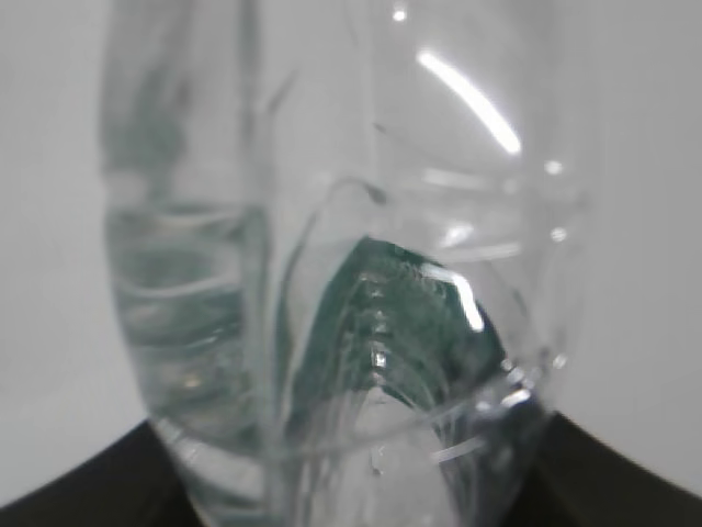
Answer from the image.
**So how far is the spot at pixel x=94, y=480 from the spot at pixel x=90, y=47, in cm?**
The spot at pixel x=94, y=480 and the spot at pixel x=90, y=47 are 29.5 cm apart.

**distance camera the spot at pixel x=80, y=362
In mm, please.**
The z-distance from the camera to the spot at pixel x=80, y=362 is 302 mm.

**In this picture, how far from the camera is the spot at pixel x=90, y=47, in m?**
The spot at pixel x=90, y=47 sits 0.303 m from the camera.

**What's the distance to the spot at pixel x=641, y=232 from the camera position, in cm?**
The camera is separated from the spot at pixel x=641, y=232 by 33.5 cm.

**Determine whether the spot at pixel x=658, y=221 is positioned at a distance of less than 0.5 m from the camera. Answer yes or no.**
yes

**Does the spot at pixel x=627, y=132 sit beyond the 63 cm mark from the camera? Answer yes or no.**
no

